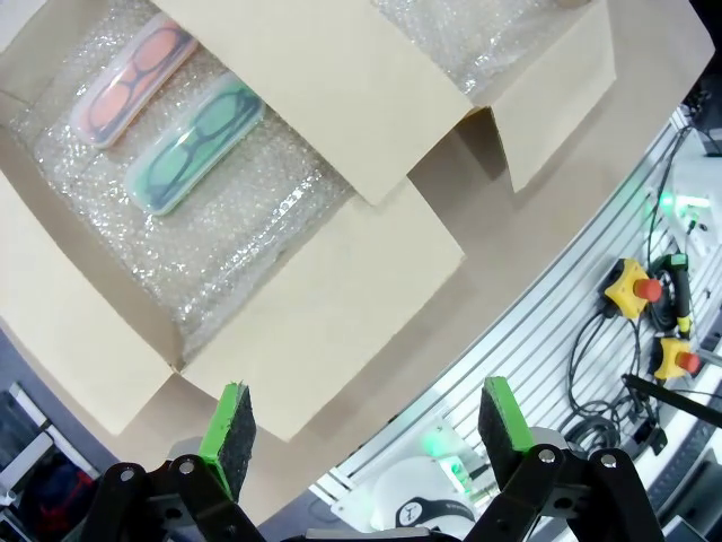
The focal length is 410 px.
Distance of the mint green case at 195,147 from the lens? 35.5 centimetres.
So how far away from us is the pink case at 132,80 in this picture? 30.9 centimetres.
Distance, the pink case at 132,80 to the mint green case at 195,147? 9.3 centimetres.
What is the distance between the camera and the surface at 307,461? 44.3 centimetres.
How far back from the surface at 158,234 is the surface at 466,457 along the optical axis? 22.2 centimetres.
